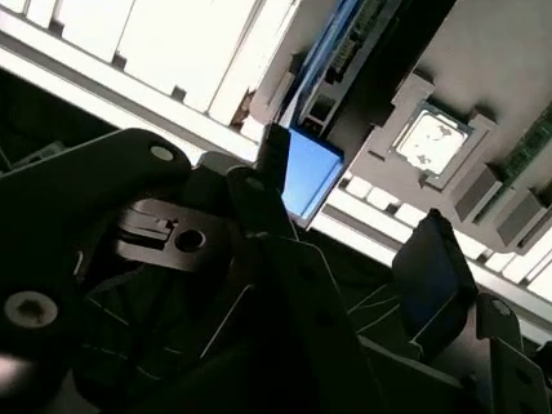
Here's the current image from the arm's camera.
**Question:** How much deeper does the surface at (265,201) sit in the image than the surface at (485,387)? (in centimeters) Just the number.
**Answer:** 2.4

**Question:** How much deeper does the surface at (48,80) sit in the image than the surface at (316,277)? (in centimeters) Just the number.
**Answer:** 24.0

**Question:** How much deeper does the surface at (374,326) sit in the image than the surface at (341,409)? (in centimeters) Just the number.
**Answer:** 141.0

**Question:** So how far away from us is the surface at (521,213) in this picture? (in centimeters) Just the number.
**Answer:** 32.0

